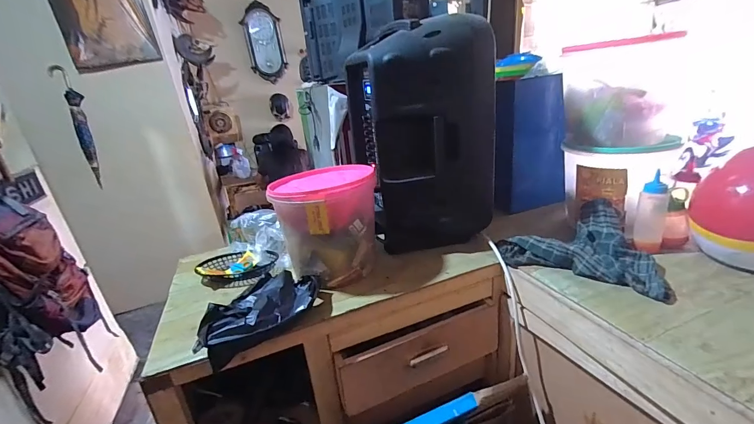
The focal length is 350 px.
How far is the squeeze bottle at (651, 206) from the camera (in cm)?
81.0
